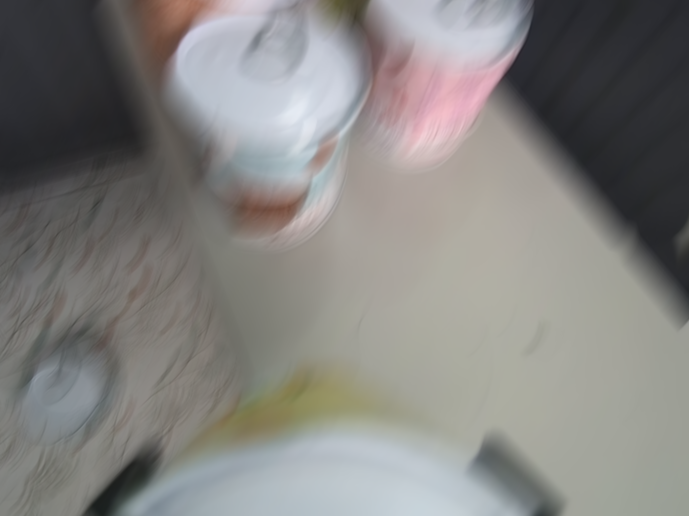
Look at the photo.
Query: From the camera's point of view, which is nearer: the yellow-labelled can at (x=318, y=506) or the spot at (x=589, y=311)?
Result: Closer: the yellow-labelled can at (x=318, y=506)
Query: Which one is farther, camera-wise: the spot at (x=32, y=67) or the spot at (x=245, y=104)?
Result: The spot at (x=32, y=67) sits farther back.
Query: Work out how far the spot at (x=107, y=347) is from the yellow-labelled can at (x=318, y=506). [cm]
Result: roughly 51.1 centimeters
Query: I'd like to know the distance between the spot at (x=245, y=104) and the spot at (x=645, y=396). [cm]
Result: Roughly 21.0 centimeters.
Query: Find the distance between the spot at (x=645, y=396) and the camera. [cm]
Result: The camera is 19.1 centimeters from the spot at (x=645, y=396).
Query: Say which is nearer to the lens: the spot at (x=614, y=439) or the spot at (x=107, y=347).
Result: Going with the spot at (x=614, y=439).
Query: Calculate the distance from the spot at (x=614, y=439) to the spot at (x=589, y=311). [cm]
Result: They're about 5.4 centimeters apart.
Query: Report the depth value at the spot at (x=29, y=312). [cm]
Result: Depth: 47.1 centimeters.
